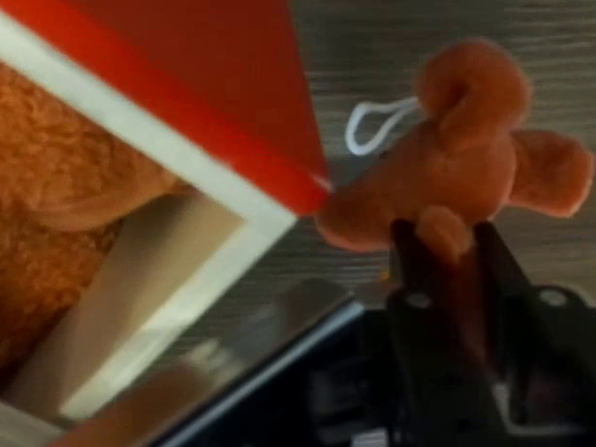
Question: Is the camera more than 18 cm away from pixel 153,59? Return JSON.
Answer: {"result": false}

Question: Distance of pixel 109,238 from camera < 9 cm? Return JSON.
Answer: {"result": false}

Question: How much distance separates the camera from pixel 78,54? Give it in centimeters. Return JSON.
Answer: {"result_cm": 8.3}

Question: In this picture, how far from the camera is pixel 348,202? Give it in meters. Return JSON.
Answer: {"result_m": 0.168}

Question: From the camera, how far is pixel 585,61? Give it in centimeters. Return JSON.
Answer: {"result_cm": 18.7}

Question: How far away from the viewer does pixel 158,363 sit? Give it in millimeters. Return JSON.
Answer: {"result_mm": 254}

